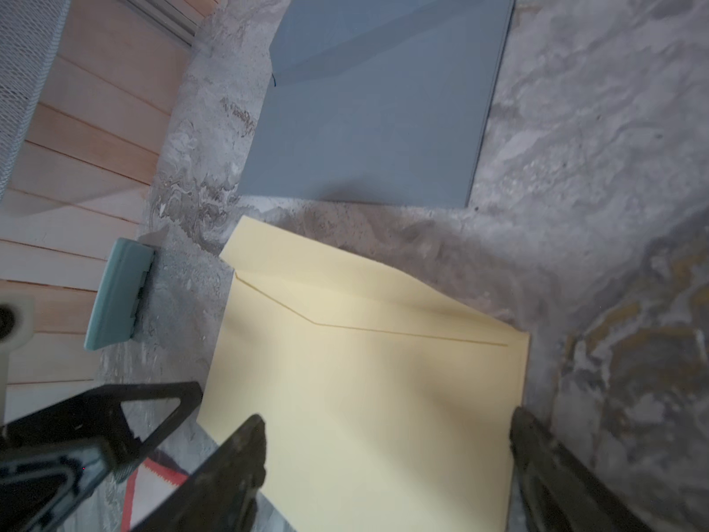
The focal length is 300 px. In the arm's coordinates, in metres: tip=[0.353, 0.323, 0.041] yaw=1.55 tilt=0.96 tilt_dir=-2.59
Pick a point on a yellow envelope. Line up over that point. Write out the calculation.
Yellow envelope: pixel (380, 377)
Where the gripper would land: (436, 420)
Error right in the image ≈ -0.027 m
Error up in the image ≈ 0.013 m
Image right, in the arm's axes = (cos(yaw), sin(yaw)) = (cos(1.55), sin(1.55)) = (0.021, 1.000)
Image up, in the arm's axes = (-sin(yaw), cos(yaw)) = (-1.000, 0.021)
Move = error right × image right + error up × image up = -0.027 × (0.021, 1.000) + 0.013 × (-1.000, 0.021) = (-0.014, -0.027) m
Goal = tip + move = (0.353, 0.323) + (-0.014, -0.027) = (0.339, 0.296) m
Length of the move = √((-0.014)² + (-0.027)²) = 0.030 m
Already lined up (within 0.02 m)? 0.030 ≥ 0.02, so no
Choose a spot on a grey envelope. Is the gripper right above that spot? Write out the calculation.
Grey envelope: pixel (372, 123)
Where the gripper would land: (436, 420)
Error right in the image ≈ -0.034 m
Error up in the image ≈ 0.145 m
Image right, in the arm's axes = (cos(yaw), sin(yaw)) = (cos(1.55), sin(1.55)) = (0.021, 1.000)
Image up, in the arm's axes = (-sin(yaw), cos(yaw)) = (-1.000, 0.021)
Move = error right × image right + error up × image up = -0.034 × (0.021, 1.000) + 0.145 × (-1.000, 0.021) = (-0.146, -0.031) m
Goal = tip + move = (0.353, 0.323) + (-0.146, -0.031) = (0.207, 0.292) m
Length of the move = √((-0.146)² + (-0.031)²) = 0.149 m
Lined up (within 0.02 m)? 0.149 ≥ 0.02, so no
